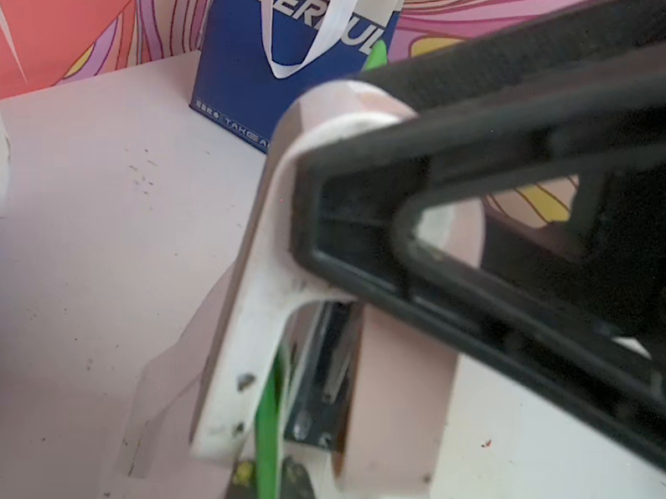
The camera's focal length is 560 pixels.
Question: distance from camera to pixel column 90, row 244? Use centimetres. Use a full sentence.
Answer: The z-distance from the camera to pixel column 90, row 244 is 45.5 centimetres.

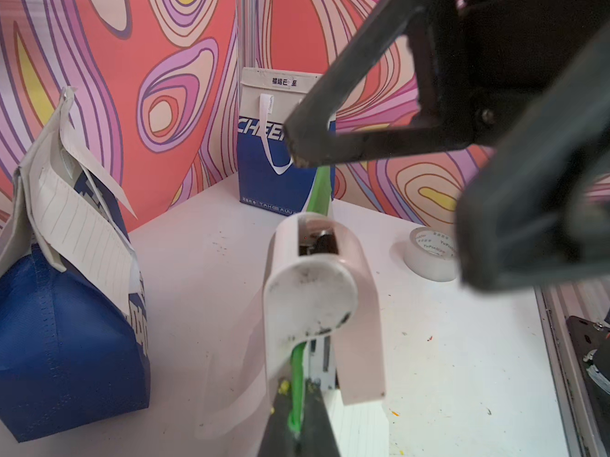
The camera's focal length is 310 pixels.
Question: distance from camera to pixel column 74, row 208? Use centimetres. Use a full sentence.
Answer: The z-distance from the camera to pixel column 74, row 208 is 23.6 centimetres.

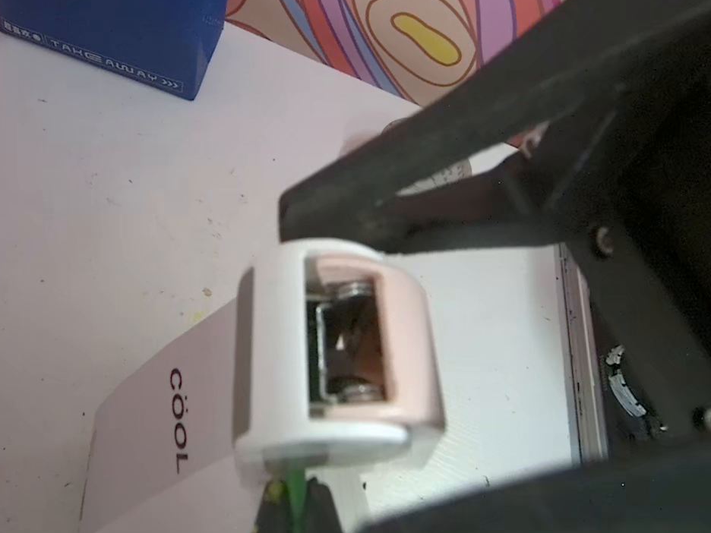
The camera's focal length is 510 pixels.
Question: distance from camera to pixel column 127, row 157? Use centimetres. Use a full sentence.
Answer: The z-distance from the camera to pixel column 127, row 157 is 42.3 centimetres.

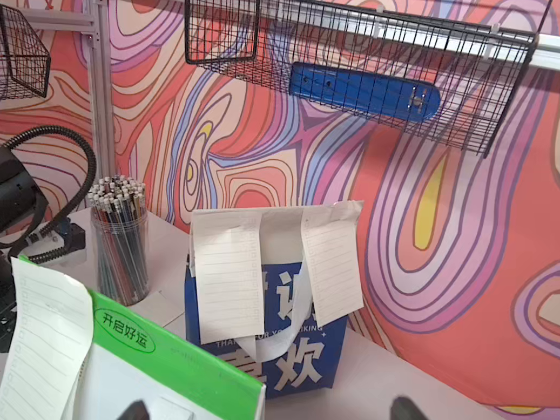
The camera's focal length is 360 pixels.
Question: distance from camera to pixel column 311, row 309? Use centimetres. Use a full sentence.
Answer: The z-distance from the camera to pixel column 311, row 309 is 43.3 centimetres.

